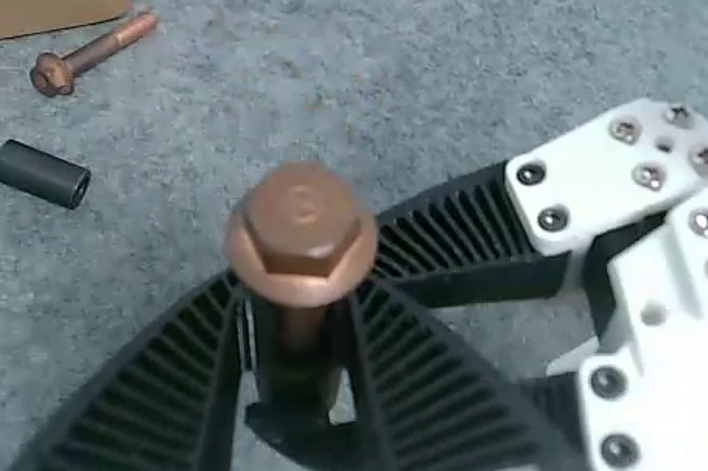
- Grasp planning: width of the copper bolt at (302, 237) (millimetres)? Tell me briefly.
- That'd be about 19 mm.
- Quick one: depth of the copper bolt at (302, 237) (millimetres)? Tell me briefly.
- 94 mm or so.
